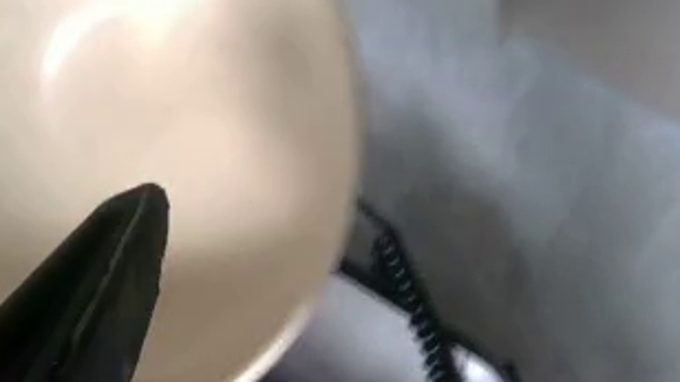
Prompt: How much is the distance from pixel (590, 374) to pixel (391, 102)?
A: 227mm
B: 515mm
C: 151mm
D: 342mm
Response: D

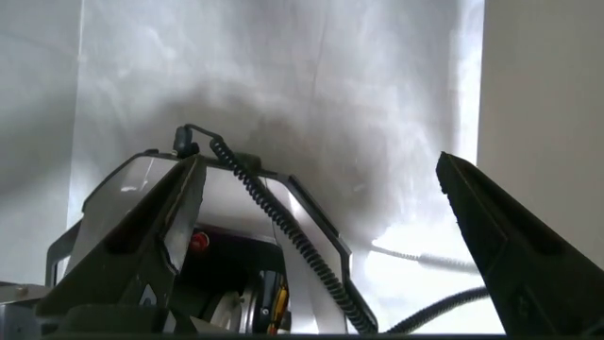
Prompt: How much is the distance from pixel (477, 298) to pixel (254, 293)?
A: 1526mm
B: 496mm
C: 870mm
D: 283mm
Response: B

